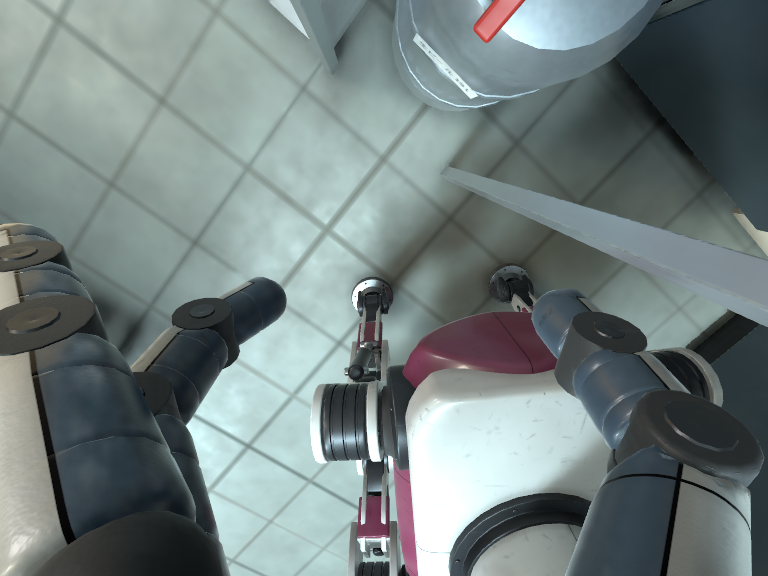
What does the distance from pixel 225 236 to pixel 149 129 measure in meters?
0.247

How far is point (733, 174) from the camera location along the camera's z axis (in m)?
0.709

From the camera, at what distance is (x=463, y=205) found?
86.8cm

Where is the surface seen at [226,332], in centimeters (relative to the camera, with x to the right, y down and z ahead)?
(-4.5, 1.3, 11.2)

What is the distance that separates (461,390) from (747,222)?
934mm

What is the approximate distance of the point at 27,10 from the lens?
2.311 ft

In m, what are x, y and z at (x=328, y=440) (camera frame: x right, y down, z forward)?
(-0.063, 0.174, 0.451)

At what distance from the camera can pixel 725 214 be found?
90.7 cm

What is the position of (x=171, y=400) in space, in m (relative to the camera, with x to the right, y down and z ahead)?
(-0.046, 0.024, 0.085)

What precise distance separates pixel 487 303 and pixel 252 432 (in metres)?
0.700

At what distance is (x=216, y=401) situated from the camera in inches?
39.74

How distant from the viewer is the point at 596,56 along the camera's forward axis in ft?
1.276

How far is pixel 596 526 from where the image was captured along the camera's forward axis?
2.65 inches

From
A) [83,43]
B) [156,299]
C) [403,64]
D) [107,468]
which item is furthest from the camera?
[156,299]

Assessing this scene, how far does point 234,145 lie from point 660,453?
0.869 m

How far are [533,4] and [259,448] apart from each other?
1100mm

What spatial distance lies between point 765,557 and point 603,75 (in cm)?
90.8

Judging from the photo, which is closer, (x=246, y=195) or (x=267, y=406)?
(x=246, y=195)

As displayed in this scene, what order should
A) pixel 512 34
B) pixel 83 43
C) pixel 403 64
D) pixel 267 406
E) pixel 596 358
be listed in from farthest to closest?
pixel 267 406 > pixel 83 43 > pixel 403 64 > pixel 512 34 > pixel 596 358

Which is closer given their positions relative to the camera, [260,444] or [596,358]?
[596,358]

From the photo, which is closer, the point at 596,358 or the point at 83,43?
the point at 596,358

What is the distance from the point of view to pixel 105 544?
3.7 centimetres

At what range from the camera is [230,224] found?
85.5cm
